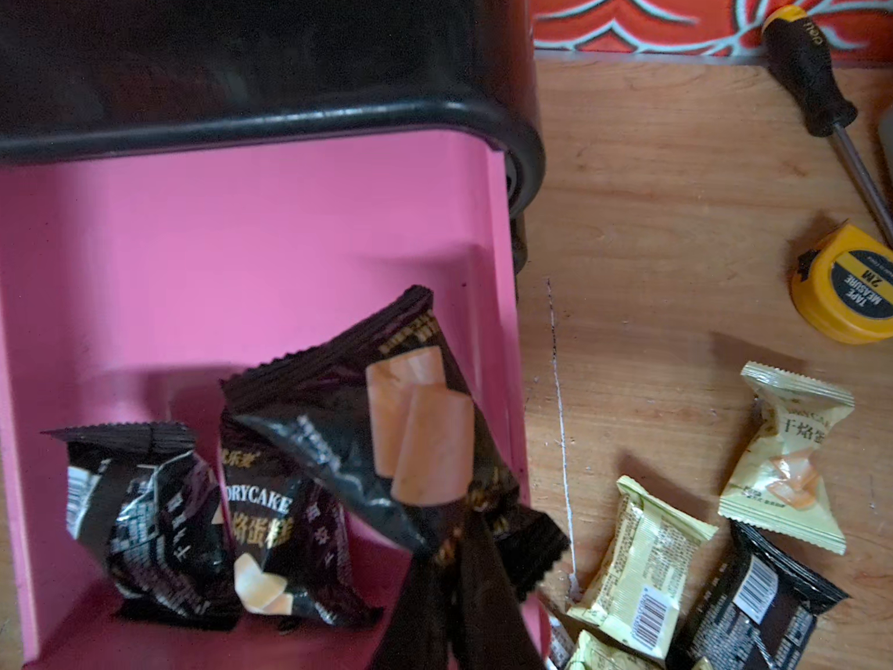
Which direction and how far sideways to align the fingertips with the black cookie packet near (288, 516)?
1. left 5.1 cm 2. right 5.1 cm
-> 1.
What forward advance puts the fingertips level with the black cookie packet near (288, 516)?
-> 1.8 cm.
